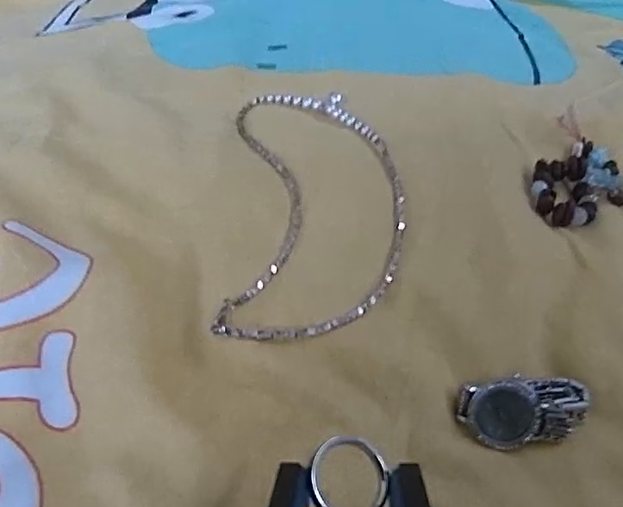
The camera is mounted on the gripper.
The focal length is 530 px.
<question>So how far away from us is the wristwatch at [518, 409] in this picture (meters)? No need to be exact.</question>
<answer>around 0.15 m</answer>
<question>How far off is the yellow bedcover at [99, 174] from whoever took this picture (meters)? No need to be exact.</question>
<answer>around 0.24 m</answer>
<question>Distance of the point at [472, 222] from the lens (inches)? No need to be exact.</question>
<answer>around 8 in</answer>
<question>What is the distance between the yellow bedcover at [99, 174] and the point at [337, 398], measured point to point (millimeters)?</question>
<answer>around 165 mm</answer>
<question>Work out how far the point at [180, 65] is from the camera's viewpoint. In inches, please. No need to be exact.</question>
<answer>around 13 in</answer>
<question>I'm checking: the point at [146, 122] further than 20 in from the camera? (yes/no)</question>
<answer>no</answer>
